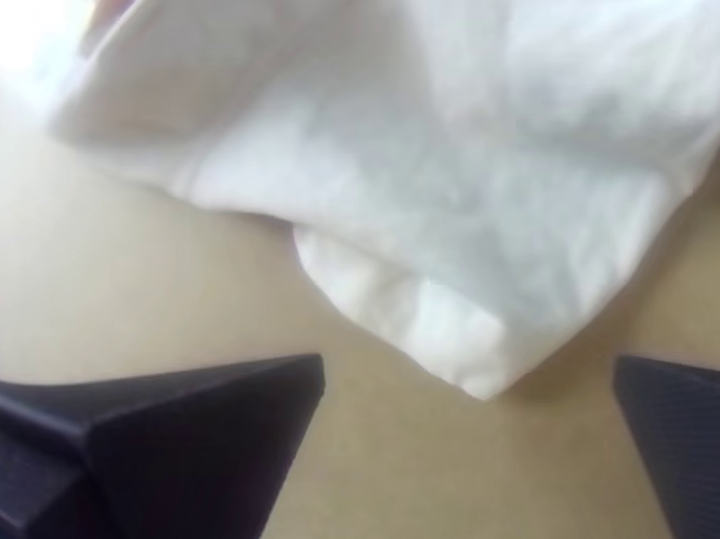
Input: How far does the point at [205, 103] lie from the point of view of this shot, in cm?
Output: Depth: 17.9 centimetres.
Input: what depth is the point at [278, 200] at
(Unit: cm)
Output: Close to 16.4 centimetres.
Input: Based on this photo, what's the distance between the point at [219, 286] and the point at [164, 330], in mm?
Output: Somewhere around 35 millimetres.
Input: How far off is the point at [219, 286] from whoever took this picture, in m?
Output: 0.183 metres, roughly.
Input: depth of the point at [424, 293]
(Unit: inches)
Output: 5.9 inches.
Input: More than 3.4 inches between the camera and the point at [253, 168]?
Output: Yes
